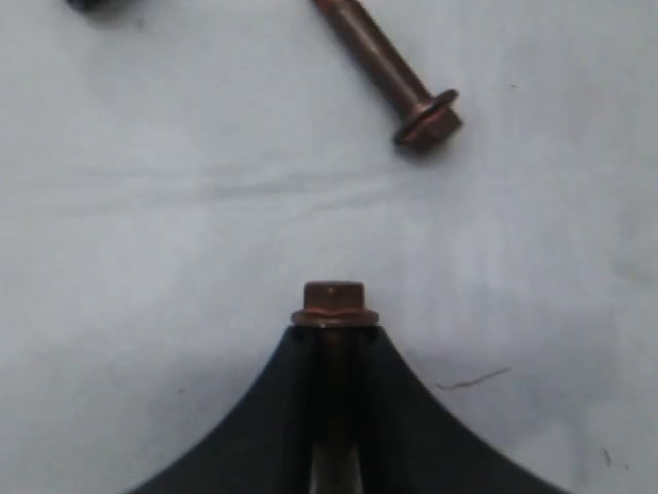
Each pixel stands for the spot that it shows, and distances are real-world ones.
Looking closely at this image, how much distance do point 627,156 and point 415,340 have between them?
0.09m

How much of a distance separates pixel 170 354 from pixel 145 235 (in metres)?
0.03

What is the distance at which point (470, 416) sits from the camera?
0.13 meters

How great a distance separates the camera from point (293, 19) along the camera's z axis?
0.14m

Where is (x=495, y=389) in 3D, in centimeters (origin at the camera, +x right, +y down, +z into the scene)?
(4.3, 4.3, 13.3)

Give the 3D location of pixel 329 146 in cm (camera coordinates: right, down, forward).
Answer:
(0.0, -2.1, 13.5)

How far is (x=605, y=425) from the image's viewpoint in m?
0.14

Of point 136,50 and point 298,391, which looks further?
point 136,50

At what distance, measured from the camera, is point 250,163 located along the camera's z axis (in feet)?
0.42

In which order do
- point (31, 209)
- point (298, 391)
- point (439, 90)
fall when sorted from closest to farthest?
point (298, 391) < point (31, 209) < point (439, 90)

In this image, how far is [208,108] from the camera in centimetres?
12.9

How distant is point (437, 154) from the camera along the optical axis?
141mm

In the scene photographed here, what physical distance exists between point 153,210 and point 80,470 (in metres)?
0.06

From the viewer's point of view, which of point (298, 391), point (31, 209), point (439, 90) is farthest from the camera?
point (439, 90)

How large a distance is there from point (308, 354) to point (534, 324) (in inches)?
2.80

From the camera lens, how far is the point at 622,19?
0.527ft

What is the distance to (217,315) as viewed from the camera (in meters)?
0.12

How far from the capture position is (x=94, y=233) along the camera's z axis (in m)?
0.12

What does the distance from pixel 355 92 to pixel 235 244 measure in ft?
0.17

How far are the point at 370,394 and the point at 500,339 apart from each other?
6.2 centimetres

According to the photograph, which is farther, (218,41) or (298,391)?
(218,41)

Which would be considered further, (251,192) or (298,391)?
(251,192)

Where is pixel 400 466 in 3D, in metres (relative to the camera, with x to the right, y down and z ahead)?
(0.009, 0.031, 0.065)
